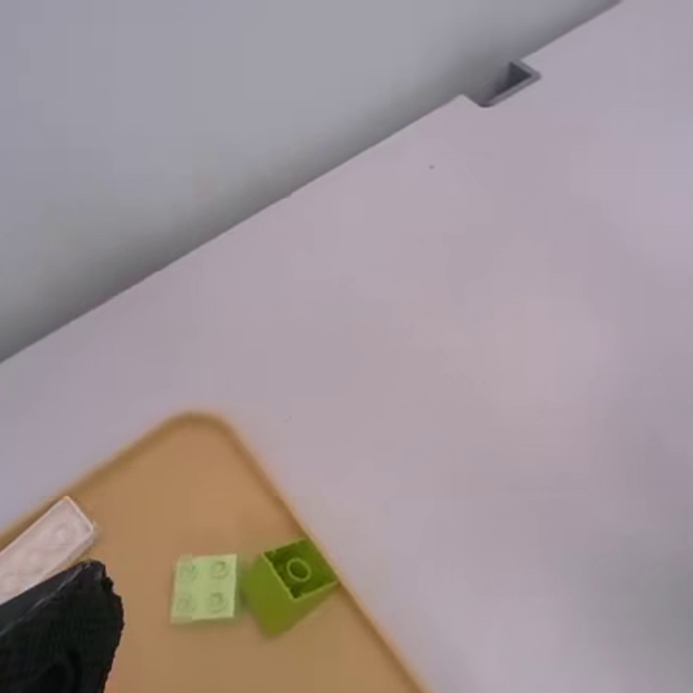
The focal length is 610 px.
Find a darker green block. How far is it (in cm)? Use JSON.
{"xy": [290, 583], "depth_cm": 30.6}
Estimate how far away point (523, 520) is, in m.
0.338
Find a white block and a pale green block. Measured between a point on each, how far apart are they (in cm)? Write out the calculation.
White block: at (36, 549), depth ≈ 33.7 cm
Pale green block: at (206, 589), depth ≈ 31.3 cm
Offset across the image ≈ 10.5 cm
Depth offset = 33.7 − 31.3 = 2.4 cm
Total distance = √(offset across the image² + depth offset²) = √(10.5² + 2.4²) = 10.8 cm
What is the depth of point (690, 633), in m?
0.303
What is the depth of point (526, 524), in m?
0.337
